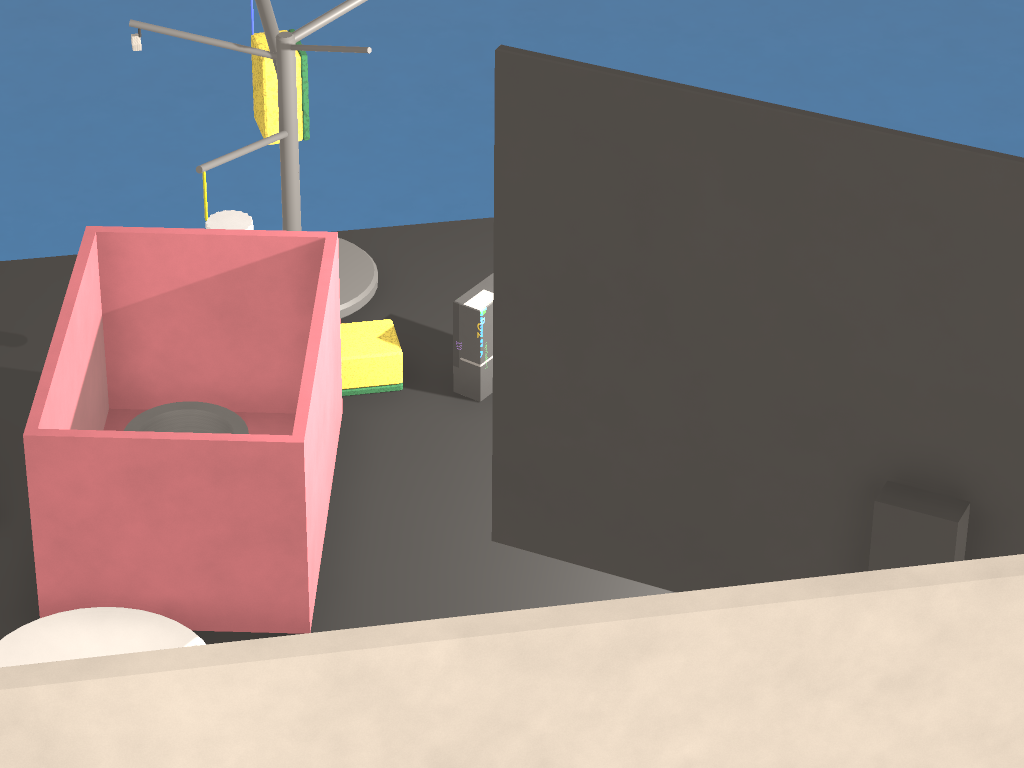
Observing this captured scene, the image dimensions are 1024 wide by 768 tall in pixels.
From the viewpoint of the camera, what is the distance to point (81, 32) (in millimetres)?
4888

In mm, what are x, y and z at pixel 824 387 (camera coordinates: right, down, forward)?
(197, 2, 1941)

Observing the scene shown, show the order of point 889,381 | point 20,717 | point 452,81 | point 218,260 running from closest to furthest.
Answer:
point 20,717
point 889,381
point 218,260
point 452,81

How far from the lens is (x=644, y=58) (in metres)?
4.828

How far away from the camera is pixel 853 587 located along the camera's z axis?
1.769 m

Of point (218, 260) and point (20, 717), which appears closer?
point (20, 717)

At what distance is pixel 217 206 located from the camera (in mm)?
4419

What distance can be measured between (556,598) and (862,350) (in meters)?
0.475

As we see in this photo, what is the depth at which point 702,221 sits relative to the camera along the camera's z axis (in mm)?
1918

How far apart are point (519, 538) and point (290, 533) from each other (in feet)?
0.655

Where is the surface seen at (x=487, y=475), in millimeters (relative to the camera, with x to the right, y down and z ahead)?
(-20, 73, 2450)

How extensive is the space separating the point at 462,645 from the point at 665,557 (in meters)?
0.363

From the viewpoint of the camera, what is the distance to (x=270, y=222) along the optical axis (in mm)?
4382

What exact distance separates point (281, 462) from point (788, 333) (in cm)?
43.5

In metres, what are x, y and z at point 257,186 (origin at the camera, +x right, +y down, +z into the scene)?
(-0.370, -0.287, 4.470)

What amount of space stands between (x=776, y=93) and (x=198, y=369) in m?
2.370

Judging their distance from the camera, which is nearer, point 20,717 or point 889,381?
point 20,717

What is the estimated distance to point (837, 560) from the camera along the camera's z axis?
2004 mm

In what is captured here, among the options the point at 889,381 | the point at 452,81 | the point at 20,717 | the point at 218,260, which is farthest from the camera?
the point at 452,81

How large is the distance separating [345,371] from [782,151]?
0.741 metres

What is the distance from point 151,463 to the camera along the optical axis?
2.196 meters

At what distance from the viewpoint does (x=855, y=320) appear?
190.6 cm

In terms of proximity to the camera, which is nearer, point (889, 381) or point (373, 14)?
point (889, 381)
